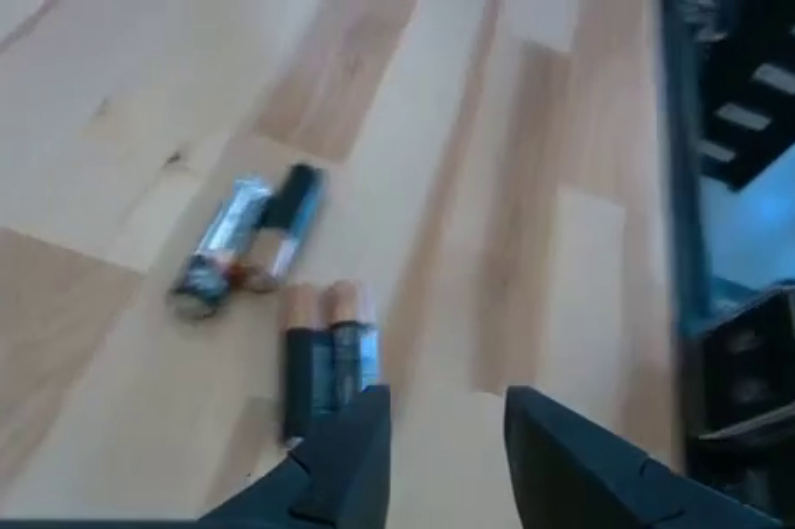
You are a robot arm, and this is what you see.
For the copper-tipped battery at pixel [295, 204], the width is 1.5 centimeters.
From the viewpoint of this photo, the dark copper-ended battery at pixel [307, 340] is 16.2 centimeters away.
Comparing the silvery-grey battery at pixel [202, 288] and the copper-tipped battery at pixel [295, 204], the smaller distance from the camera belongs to the silvery-grey battery.
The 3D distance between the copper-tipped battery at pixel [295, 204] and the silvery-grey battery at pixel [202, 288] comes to 4.4 centimeters.
